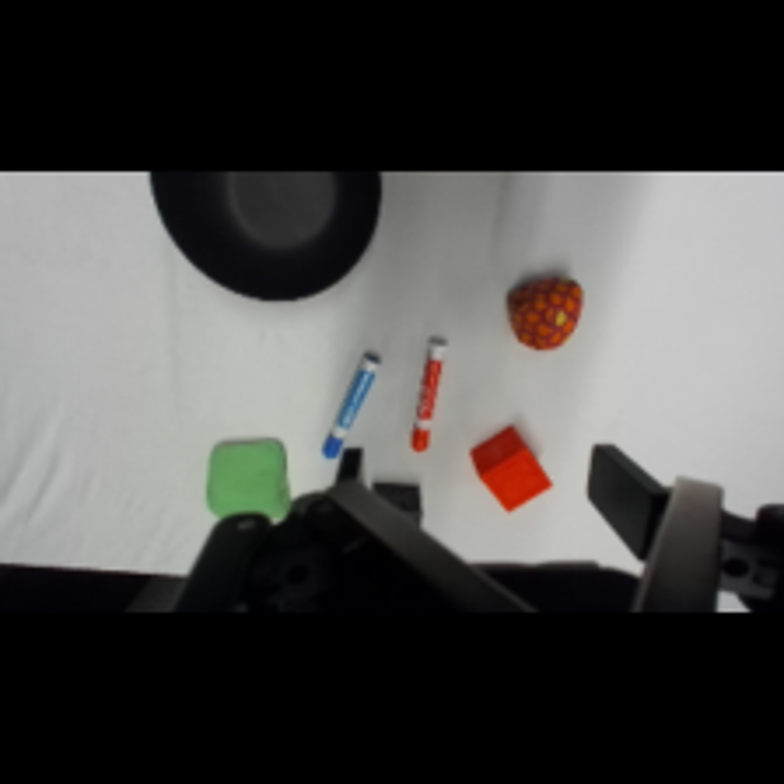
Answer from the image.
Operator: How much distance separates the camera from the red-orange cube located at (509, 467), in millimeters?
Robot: 433
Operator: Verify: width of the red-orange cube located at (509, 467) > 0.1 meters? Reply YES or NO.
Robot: NO
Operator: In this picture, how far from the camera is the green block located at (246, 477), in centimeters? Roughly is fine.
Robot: 45
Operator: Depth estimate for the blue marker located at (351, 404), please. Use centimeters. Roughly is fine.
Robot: 44
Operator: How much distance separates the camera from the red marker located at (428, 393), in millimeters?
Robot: 434
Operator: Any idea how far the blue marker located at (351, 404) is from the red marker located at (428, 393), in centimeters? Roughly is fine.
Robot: 8
